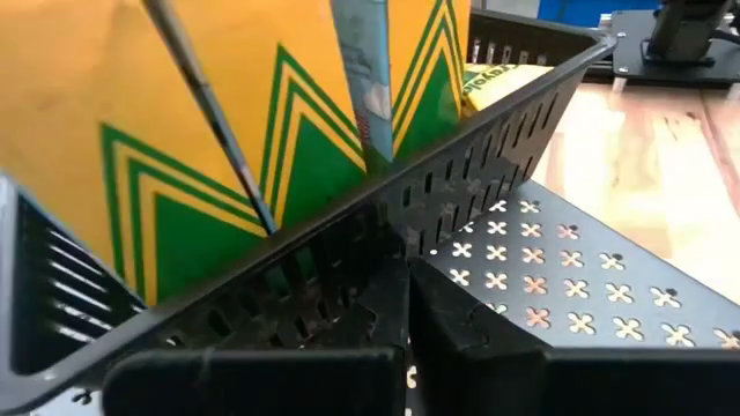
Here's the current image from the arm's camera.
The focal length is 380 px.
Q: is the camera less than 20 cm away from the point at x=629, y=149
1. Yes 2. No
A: 2
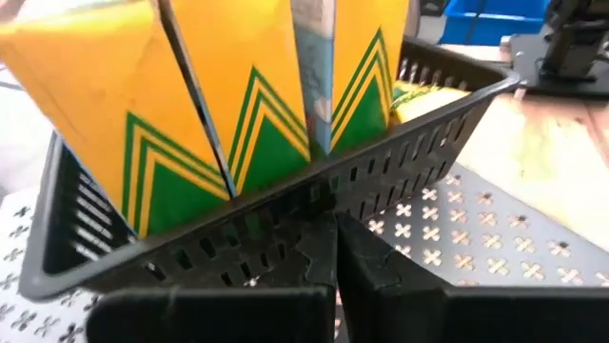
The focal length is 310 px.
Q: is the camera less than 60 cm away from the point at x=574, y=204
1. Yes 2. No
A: 1
